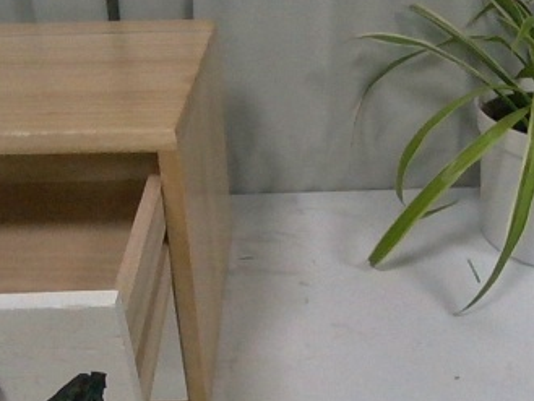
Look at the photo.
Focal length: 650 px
> Is the drawer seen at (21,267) sitting left or right of the fingertips? Use a full sentence.
To reach the drawer, the hand has to go left.
> How far is it, along the gripper's heading, from the fingertips to the drawer? Use a full sentence.
Only counting the approach direction, the drawer is forward of the fingertip plane by 235 mm.
